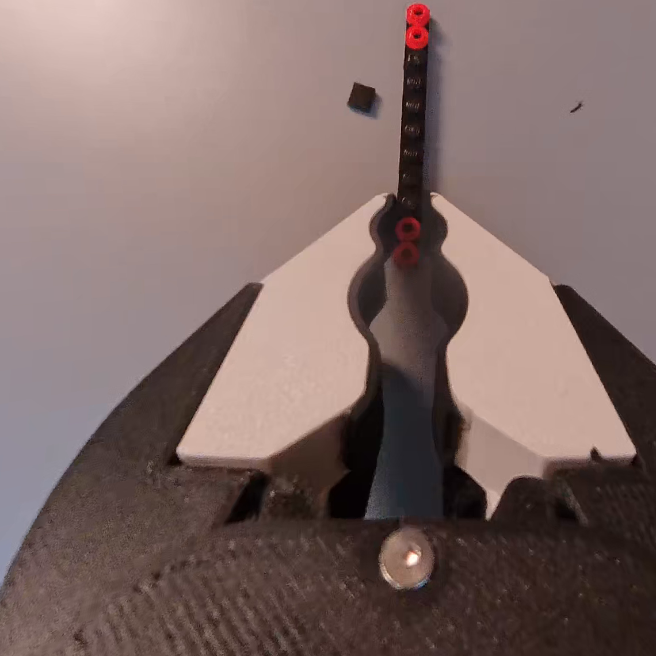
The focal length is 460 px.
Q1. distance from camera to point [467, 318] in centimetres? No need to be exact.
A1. 9

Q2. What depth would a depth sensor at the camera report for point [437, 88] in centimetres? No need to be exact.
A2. 14

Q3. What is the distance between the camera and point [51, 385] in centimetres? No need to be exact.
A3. 17

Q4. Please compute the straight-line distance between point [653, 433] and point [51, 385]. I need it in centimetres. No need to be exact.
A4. 17

